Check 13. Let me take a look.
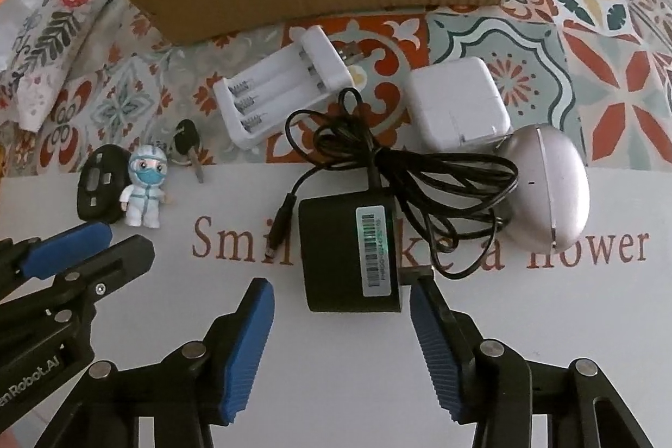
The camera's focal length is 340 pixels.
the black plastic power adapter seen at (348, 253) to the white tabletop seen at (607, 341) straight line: 0.16 metres
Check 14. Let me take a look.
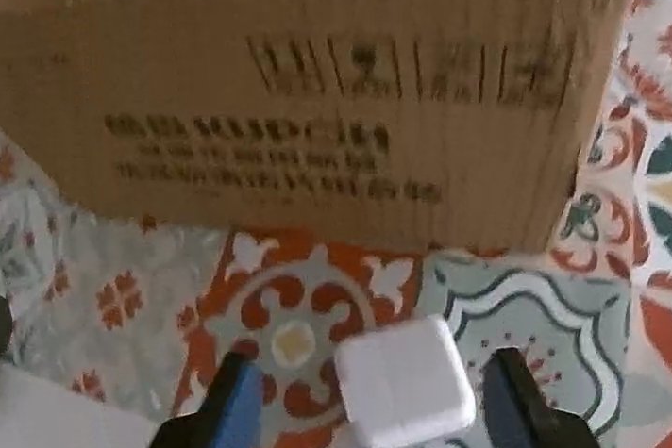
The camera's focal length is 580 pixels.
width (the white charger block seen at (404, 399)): 0.04 metres
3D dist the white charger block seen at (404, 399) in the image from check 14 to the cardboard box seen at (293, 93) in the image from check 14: 0.11 metres
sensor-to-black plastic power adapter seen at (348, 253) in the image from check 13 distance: 0.14 metres
